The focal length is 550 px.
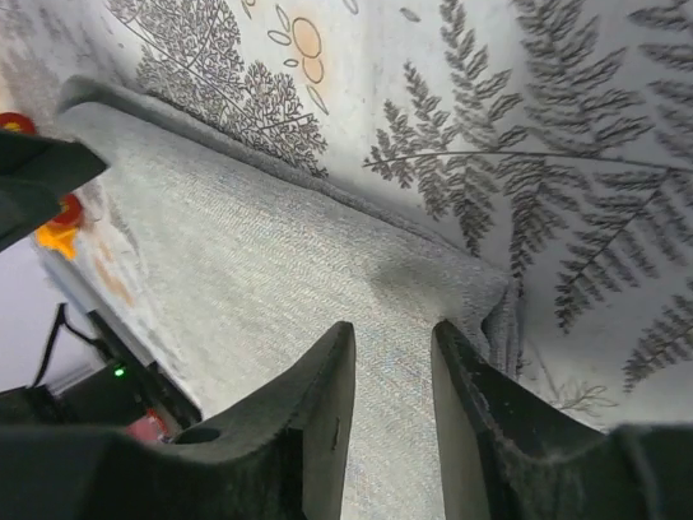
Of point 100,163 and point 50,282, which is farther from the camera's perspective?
point 50,282

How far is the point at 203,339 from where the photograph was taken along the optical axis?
328 millimetres

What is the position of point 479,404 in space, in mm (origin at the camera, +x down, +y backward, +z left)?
(23, -84, -21)

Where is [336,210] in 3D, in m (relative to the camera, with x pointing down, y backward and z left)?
(-0.014, -0.160, 0.002)

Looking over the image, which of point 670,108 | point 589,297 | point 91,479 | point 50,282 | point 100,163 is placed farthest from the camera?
point 50,282

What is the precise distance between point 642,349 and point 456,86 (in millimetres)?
65

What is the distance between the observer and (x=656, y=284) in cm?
9.6

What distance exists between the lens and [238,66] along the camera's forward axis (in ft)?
0.563

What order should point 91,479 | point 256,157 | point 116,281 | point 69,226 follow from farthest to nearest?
point 116,281, point 69,226, point 256,157, point 91,479

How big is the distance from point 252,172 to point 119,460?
0.525 ft

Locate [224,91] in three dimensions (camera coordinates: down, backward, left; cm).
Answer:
(-5.5, -18.5, 3.9)

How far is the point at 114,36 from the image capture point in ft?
0.764

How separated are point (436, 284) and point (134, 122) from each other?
16.1cm

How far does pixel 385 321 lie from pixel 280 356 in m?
0.092

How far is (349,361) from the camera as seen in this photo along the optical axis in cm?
13.0

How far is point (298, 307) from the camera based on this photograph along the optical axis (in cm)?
20.6

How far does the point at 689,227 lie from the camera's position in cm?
8.7

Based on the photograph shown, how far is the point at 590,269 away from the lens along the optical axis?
0.348 feet

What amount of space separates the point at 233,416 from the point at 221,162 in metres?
0.132

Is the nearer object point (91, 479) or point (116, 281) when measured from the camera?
point (91, 479)

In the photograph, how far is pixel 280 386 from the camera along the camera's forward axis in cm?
9.7

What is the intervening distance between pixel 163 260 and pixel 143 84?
10.3 centimetres

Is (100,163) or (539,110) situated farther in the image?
(100,163)
